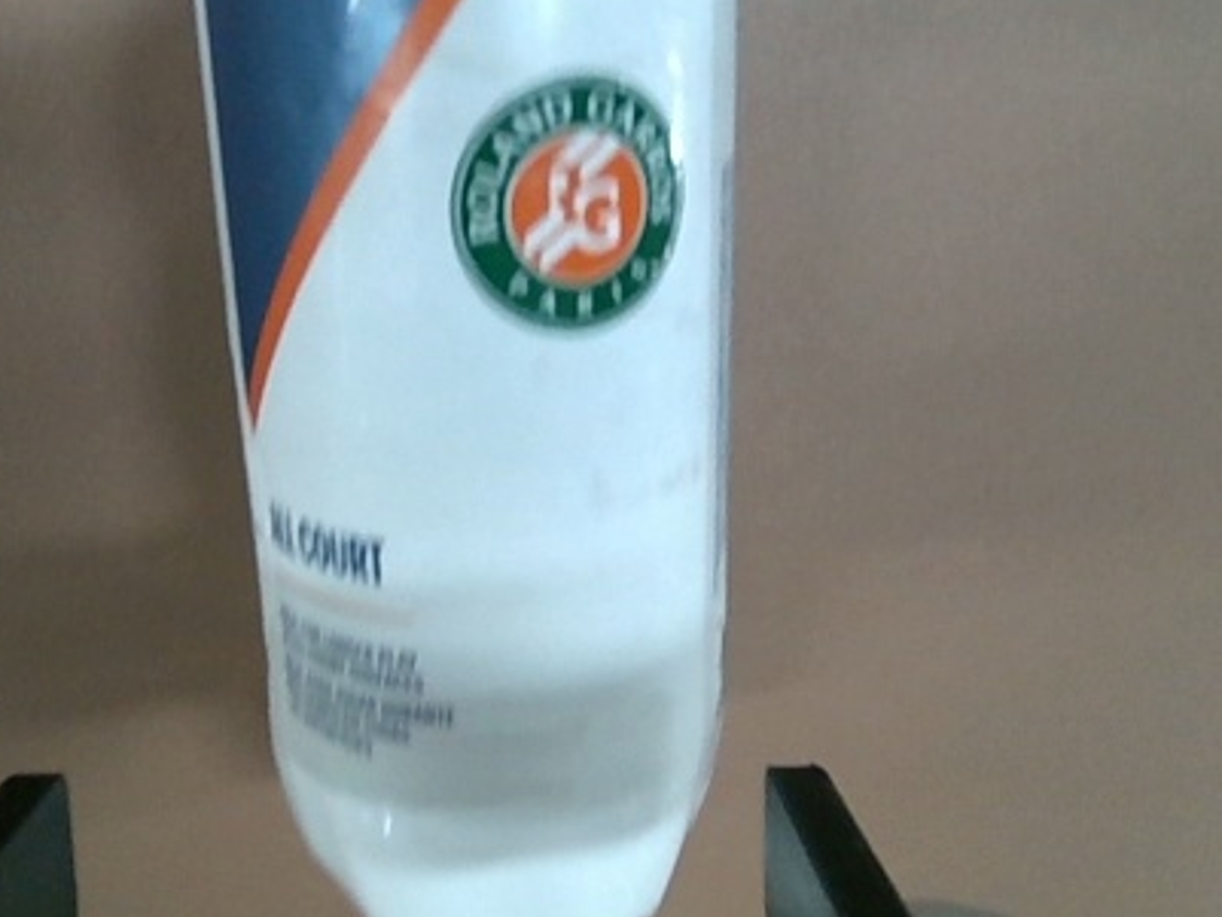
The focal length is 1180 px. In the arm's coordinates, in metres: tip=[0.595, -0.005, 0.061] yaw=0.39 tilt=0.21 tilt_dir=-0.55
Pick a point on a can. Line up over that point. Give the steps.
Can: at (476, 236)
Spot straight below the gripper: (419, 790)
Gap right in the image ≈ 0.009 m
Gap up in the image ≈ 0.079 m
Image right, in the arm's axes = (cos(yaw), sin(yaw)) = (cos(0.39), sin(0.39)) = (0.925, 0.380)
Image up, in the arm's axes = (-sin(yaw), cos(yaw)) = (-0.380, 0.925)
Move = gap right · image right + gap up · image up = 0.009 · (0.925, 0.380) + 0.079 · (-0.380, 0.925) = (-0.022, 0.076) m
Target = tip + move = (0.595, -0.005) + (-0.022, 0.076) = (0.573, 0.071) m
Length of the move = √((-0.022)² + 0.076²) = 0.079 m
Lined up before moving (within 0.02 m)? 0.079 ≥ 0.02, so no
